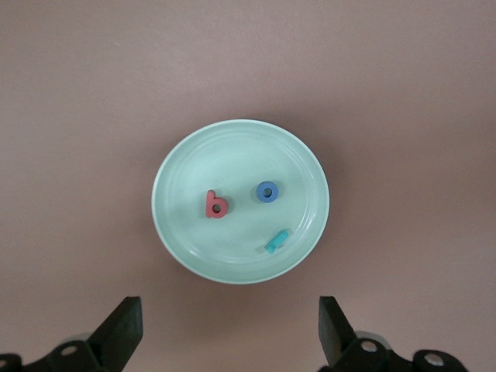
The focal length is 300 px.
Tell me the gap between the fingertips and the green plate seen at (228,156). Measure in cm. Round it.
Around 20 centimetres.

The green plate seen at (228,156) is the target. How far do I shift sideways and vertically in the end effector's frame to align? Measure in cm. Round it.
1 centimetre left, 8 centimetres up.

